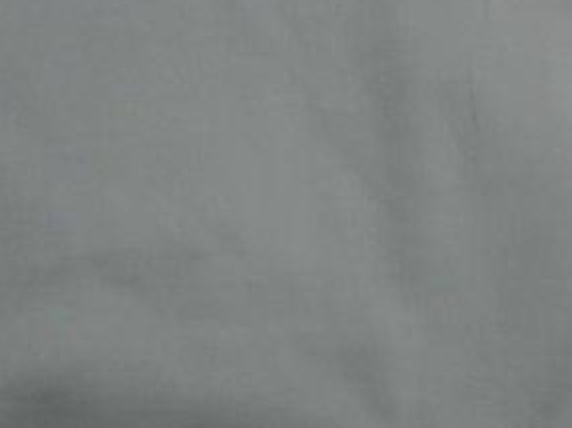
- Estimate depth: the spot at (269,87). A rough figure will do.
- about 21 cm
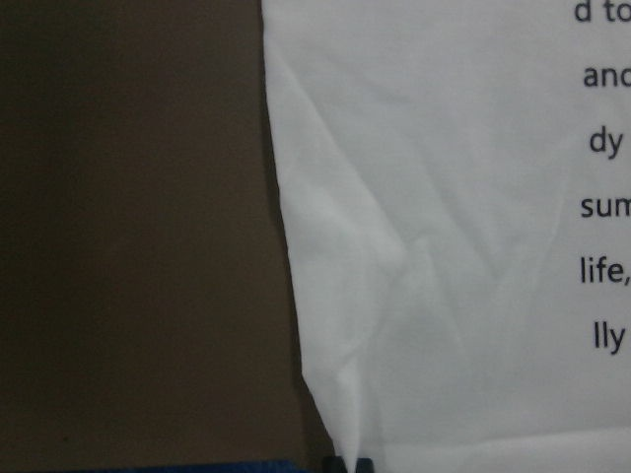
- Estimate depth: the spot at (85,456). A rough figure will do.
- about 15 cm
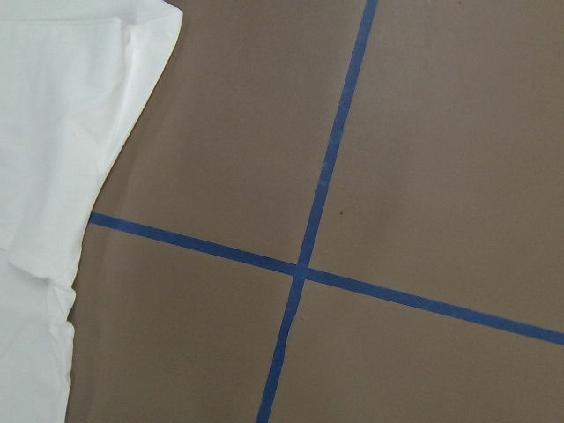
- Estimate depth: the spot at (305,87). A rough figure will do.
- about 36 cm
